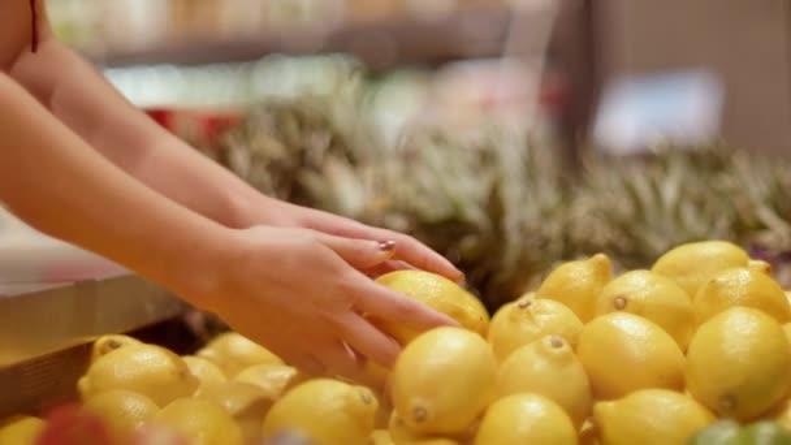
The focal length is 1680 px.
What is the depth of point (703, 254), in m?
1.239
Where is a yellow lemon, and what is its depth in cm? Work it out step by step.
Position in the image: (139, 374)
Opposite edges: (86, 372), (197, 379)
Size in the image = √((197 − 86)² + (379 − 372)²) = 111 px
Real size ≈ 7.5 cm
Distance = focal length × real size / size in the image = 1680 × 7.5 / 111 = 113.5 cm
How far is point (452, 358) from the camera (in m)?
1.026
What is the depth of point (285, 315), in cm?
105.7
